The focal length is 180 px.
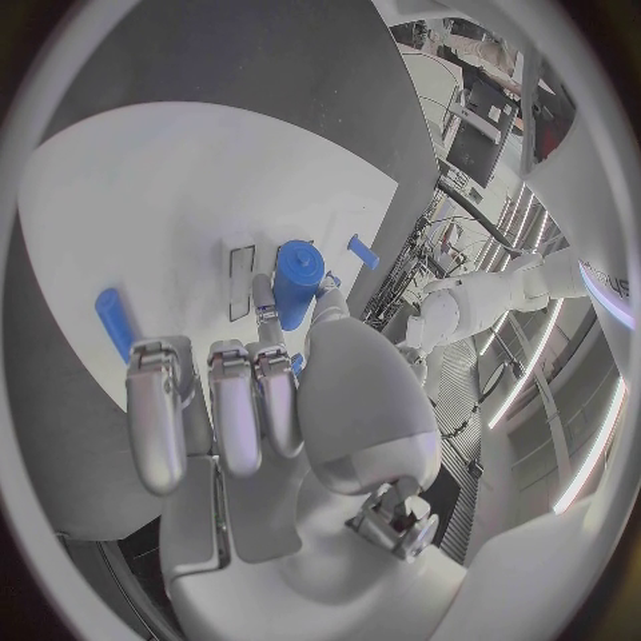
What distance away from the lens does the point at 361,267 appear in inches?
13.63

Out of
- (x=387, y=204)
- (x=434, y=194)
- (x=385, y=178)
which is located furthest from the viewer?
(x=434, y=194)

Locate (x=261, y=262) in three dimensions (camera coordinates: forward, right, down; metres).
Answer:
(0.139, -0.043, -0.037)

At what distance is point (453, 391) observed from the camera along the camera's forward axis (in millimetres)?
1804

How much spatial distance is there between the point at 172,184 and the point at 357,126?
0.499 feet

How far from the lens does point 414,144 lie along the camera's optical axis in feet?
0.70

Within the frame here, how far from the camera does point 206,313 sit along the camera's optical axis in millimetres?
125

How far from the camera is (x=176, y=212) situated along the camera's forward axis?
7.2 centimetres

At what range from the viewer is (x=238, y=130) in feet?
0.23

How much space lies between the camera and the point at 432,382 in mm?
702

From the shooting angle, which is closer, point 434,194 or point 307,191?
point 307,191

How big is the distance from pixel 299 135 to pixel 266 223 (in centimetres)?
5.6

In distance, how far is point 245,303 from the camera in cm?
14.0

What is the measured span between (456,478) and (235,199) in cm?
195.7

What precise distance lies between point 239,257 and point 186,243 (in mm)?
35

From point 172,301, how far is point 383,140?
0.795 ft

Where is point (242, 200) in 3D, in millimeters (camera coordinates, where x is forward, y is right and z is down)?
(98, -45, -60)

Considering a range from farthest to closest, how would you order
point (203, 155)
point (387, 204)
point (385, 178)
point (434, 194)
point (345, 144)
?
point (434, 194) > point (387, 204) > point (385, 178) > point (345, 144) > point (203, 155)

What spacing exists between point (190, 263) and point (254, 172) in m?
0.06

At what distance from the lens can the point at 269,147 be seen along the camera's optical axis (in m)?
0.09

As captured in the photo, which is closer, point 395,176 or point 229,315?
point 229,315

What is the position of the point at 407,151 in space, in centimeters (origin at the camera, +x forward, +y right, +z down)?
(21.0, 14.6, -21.0)

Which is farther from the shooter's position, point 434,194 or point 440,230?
point 440,230
